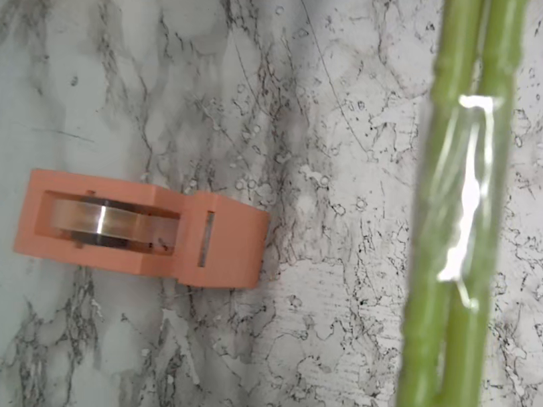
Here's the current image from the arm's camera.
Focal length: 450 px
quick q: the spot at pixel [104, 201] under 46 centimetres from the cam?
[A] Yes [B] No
[A]
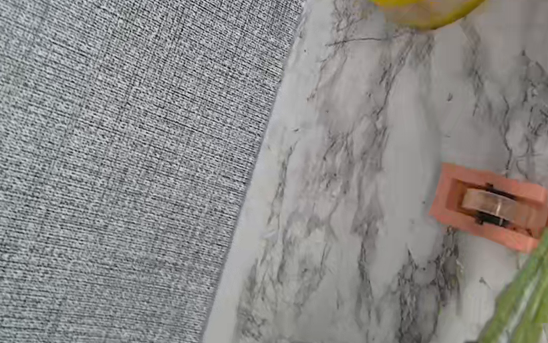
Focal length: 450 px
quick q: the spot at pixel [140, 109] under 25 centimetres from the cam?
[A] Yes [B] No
[B]
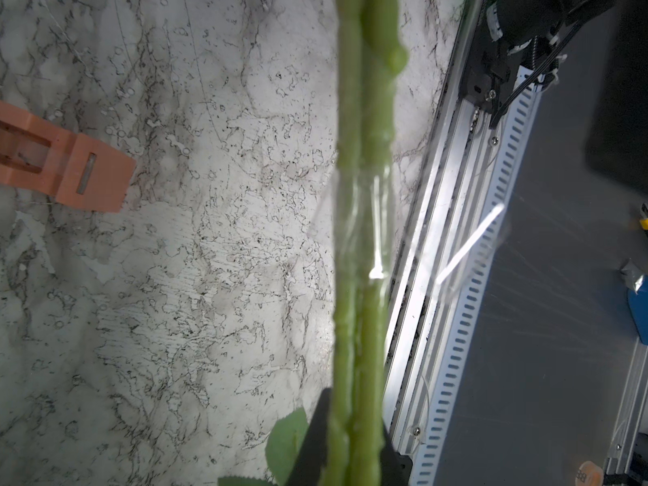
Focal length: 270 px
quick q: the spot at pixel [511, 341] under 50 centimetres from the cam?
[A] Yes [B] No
[A]
